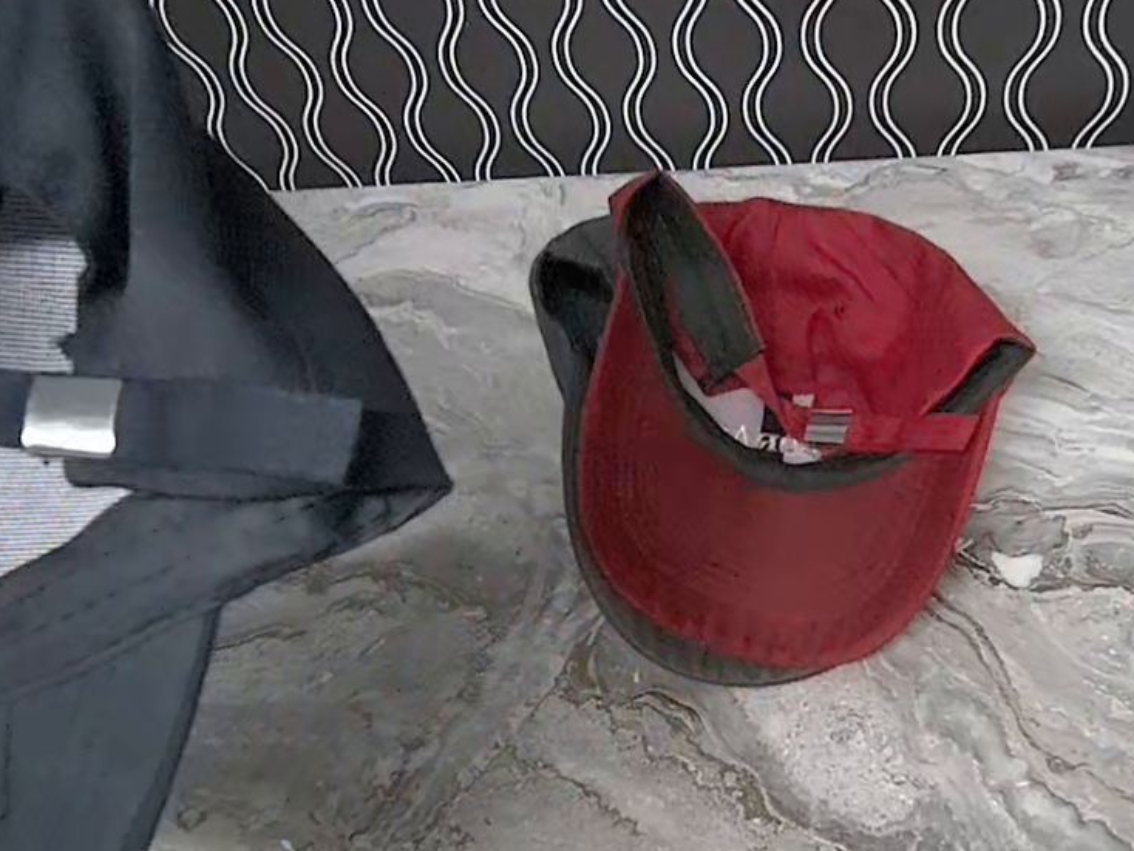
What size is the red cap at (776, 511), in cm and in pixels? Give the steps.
Actual span ≈ 23.5 cm
Endpoints: (743, 682), (836, 209)
Apparent span = √((836 - 743)² + (682 - 209)²) = 482 px
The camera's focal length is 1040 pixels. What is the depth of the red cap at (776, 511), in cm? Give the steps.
Depth = focal length × actual span / apparent span = 1040 × 23.5 / 482 = 50.7 cm
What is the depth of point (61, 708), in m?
0.234
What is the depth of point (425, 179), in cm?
78.3
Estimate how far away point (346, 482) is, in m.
0.201
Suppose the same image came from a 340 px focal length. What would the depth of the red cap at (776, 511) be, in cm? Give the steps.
Depth = focal length × actual span / apparent span = 340 × 23.5 / 482 = 16.6 cm
